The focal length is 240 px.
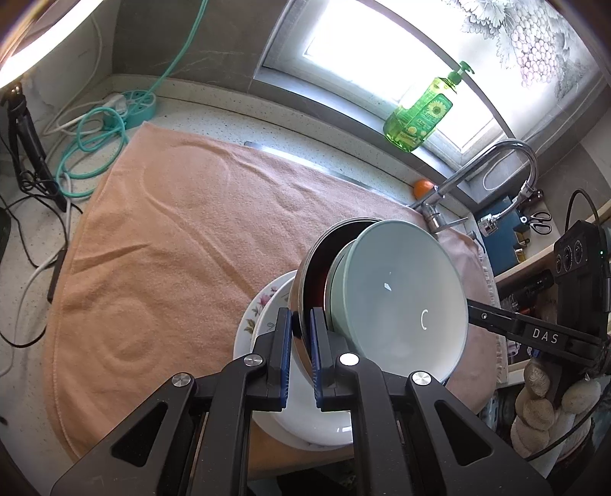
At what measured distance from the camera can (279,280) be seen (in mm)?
239

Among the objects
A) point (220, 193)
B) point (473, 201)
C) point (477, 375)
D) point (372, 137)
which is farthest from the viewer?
point (473, 201)

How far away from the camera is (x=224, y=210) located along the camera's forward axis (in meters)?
0.274

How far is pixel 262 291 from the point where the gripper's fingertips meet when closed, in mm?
102

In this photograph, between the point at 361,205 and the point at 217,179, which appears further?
the point at 361,205

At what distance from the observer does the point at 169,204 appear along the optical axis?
0.799ft

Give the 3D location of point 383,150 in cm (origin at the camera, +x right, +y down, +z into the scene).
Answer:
(20.6, -25.7, 52.2)

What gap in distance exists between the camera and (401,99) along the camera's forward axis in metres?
0.511

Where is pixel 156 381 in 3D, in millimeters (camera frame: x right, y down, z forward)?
(-134, 119, 163)

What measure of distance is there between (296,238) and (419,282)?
177 mm

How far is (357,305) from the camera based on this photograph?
0.132 metres

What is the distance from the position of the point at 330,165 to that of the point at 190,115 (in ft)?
1.036

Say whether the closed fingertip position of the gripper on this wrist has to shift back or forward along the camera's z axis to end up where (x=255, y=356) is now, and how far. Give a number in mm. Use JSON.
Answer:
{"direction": "back", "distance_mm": 51}

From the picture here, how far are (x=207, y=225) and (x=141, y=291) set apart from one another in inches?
4.18

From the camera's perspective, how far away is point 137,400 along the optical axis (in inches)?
5.72

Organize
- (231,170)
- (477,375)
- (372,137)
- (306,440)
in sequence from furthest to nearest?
1. (372,137)
2. (477,375)
3. (231,170)
4. (306,440)

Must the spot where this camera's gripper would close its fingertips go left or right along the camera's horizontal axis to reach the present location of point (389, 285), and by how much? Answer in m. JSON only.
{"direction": "right", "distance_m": 0.059}

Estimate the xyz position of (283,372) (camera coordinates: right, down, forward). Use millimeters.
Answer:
(-6, 41, 73)

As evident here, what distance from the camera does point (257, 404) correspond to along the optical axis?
65 millimetres

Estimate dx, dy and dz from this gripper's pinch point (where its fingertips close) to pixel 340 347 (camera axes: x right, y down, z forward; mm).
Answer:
(16, 4, -41)

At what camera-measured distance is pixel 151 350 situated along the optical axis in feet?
0.575

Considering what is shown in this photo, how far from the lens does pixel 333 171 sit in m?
0.461

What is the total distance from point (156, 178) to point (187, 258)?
4.83 inches

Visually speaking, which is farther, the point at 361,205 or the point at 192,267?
the point at 361,205

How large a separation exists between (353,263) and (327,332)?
0.046 m

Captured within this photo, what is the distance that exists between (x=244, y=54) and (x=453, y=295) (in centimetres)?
50.4

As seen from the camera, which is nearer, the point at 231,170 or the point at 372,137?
the point at 231,170
